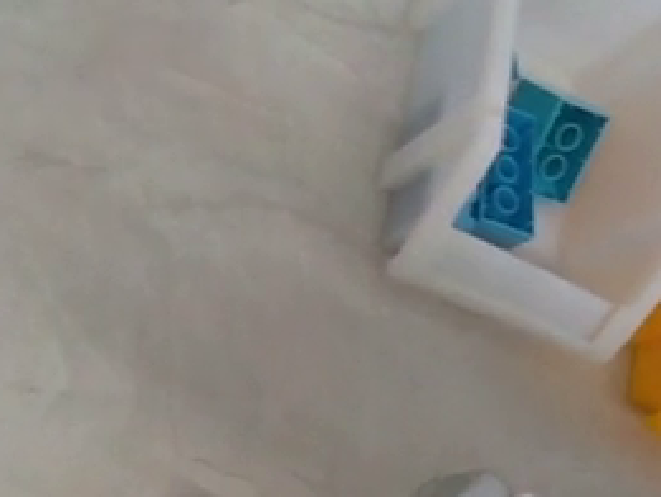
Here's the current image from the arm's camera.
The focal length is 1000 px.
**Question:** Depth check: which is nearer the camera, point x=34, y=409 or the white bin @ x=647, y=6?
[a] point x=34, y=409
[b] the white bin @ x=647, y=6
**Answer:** [a] point x=34, y=409

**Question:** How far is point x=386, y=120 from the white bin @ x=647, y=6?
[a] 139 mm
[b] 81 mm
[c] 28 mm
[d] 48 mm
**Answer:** [a] 139 mm

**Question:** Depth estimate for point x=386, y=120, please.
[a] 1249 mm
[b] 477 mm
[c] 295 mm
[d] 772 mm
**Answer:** [b] 477 mm

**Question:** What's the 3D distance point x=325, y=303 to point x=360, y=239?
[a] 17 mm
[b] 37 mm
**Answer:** [b] 37 mm

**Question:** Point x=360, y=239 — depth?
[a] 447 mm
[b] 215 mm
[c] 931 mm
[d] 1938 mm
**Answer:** [a] 447 mm

